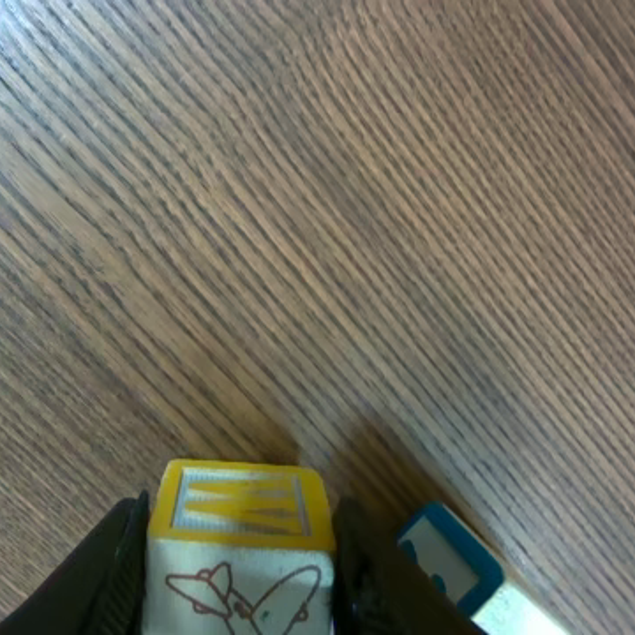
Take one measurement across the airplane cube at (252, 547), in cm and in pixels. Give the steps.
Actual size ≈ 2.6 cm
Edges: (149, 547), (334, 547)
Apparent size = 334 − 149 = 185 px
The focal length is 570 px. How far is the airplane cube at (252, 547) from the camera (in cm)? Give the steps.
Distance = focal length × actual size ÷ apparent size = 570 × 2.6 ÷ 185 = 8.0 cm
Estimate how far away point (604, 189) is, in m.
0.115
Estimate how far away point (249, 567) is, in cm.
7.9
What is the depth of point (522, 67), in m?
0.108
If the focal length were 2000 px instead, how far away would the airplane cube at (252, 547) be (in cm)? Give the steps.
Distance = focal length × actual size ÷ apparent size = 2000 × 2.6 ÷ 185 = 28.1 cm
